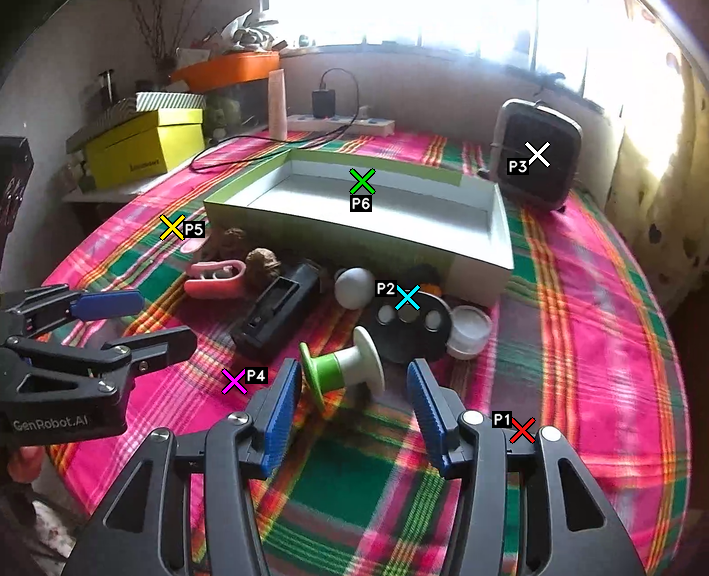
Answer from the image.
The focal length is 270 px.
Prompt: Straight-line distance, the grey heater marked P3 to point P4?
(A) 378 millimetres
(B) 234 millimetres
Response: A

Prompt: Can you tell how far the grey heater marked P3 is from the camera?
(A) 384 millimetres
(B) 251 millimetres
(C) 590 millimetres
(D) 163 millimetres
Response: B

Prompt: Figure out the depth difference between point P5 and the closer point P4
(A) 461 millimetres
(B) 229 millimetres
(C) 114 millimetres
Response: C

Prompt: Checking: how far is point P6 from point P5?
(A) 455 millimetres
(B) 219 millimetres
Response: B

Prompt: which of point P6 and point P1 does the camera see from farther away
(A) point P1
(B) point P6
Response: B

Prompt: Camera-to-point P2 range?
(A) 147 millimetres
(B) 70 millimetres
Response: A

